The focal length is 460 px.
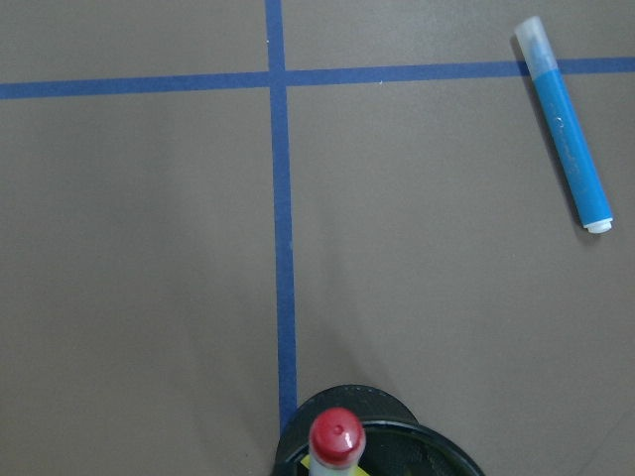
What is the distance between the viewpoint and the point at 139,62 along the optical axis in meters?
0.28

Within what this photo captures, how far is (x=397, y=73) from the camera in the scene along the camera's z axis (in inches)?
11.14

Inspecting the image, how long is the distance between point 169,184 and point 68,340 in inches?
4.07

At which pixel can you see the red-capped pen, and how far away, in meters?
(336, 438), 0.133 meters

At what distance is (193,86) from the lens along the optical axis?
0.920 feet

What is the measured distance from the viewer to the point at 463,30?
0.29 meters

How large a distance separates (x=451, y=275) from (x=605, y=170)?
0.376ft

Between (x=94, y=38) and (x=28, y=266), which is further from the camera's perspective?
(x=94, y=38)

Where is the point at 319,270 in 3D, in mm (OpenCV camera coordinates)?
(1, 17, 264)

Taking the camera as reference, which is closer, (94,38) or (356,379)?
(356,379)

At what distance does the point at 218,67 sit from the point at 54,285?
0.16 m

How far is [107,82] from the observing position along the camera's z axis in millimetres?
281

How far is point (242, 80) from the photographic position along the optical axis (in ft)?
0.92

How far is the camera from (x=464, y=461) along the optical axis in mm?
174

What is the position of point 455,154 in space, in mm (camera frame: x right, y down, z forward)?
(83, -51, 275)

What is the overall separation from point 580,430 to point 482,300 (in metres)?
0.09

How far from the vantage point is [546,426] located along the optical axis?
252mm
